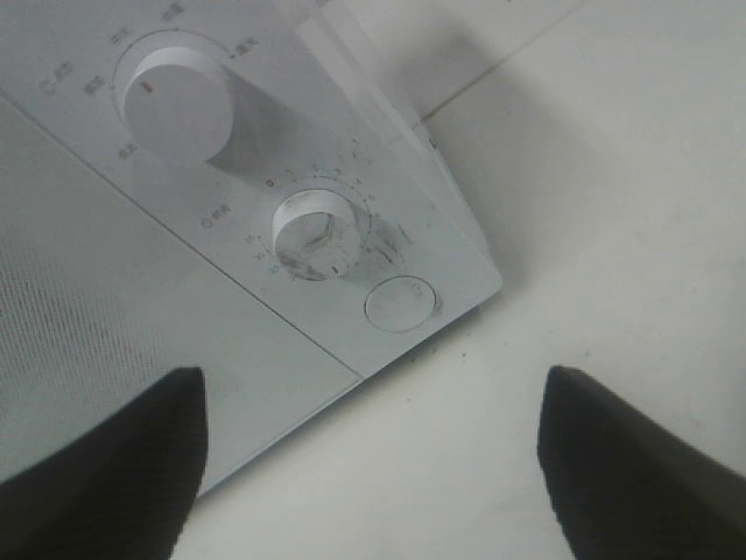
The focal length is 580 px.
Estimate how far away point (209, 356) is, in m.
0.290
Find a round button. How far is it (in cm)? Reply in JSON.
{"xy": [400, 303], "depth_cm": 28.6}
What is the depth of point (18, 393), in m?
0.286
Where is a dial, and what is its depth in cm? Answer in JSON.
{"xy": [317, 244], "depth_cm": 23.9}
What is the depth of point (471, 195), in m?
0.391
